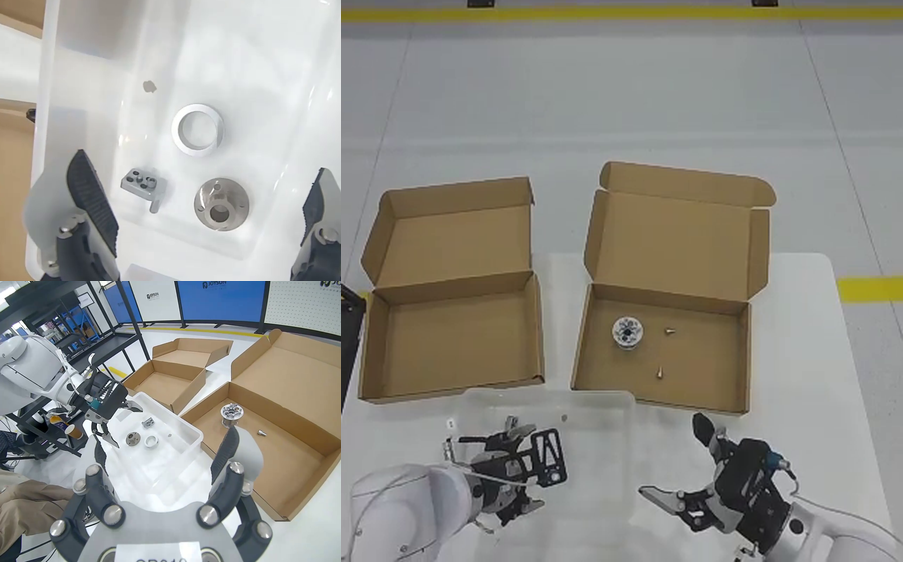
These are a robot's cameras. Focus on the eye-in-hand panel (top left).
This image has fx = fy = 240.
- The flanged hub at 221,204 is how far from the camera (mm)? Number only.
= 219
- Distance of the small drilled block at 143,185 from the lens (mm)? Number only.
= 237
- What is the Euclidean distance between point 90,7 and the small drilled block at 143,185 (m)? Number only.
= 0.154
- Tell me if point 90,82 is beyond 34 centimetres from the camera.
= No
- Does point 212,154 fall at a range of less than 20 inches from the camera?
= Yes
